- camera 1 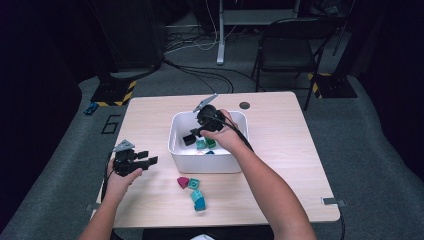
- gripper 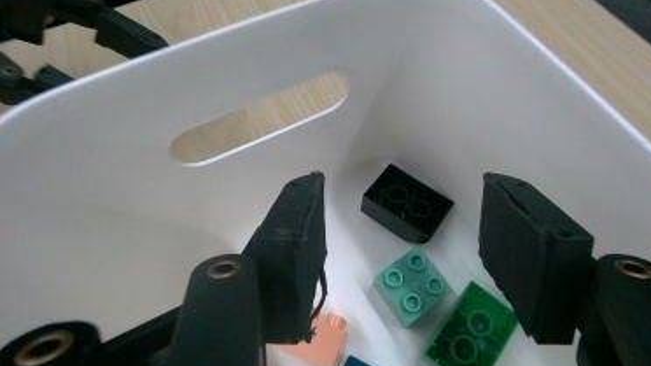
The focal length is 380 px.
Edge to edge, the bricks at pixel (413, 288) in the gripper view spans 0.033 m.
